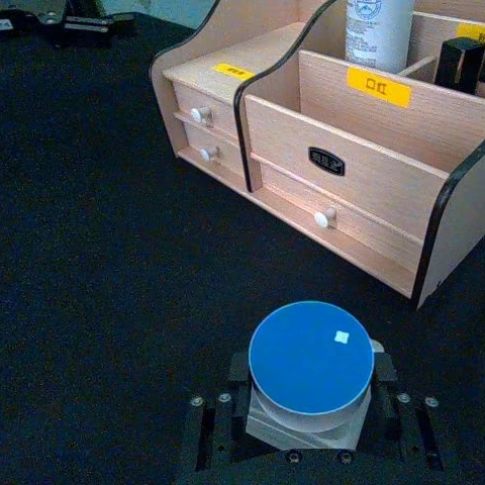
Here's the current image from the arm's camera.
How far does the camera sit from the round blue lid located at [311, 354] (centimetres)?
~14.8 cm
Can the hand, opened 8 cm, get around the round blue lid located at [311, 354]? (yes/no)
yes
